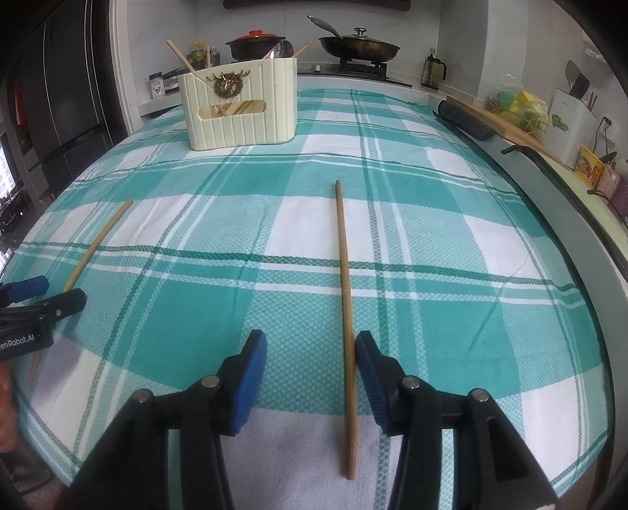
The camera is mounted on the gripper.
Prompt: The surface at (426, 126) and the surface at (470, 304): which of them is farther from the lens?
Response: The surface at (426, 126).

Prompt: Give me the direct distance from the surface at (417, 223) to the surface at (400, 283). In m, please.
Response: 0.071 m.

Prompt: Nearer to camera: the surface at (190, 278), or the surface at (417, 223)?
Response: The surface at (190, 278).

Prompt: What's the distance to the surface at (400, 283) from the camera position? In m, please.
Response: 0.149 m.

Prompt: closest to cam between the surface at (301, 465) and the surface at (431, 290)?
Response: The surface at (301, 465).

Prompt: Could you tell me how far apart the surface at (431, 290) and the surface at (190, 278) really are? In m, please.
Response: 0.161 m.

